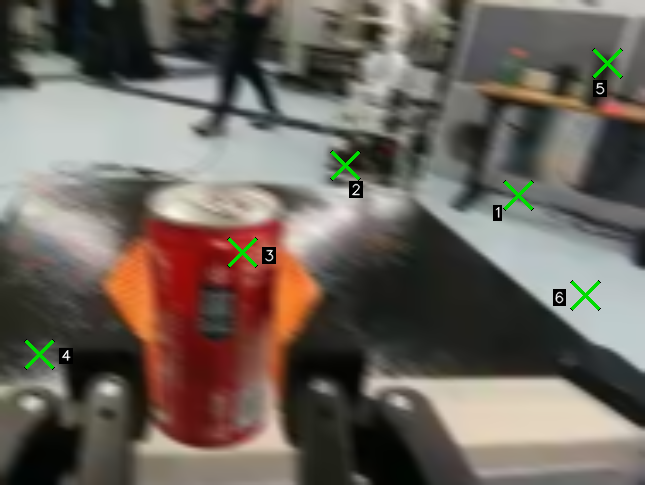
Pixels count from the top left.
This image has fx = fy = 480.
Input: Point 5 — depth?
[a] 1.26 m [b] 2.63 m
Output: b
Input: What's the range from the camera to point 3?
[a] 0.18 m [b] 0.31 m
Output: a
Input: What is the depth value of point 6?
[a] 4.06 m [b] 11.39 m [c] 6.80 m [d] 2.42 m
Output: d
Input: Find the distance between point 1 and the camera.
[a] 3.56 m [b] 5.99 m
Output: a
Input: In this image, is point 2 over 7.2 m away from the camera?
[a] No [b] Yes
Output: a
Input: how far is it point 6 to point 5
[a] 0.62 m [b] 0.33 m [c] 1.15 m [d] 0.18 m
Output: c
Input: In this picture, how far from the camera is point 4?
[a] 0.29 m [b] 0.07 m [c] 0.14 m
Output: a
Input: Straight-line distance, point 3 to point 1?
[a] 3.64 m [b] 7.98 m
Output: a
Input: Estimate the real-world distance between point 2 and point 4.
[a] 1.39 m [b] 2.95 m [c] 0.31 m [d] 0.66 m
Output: b
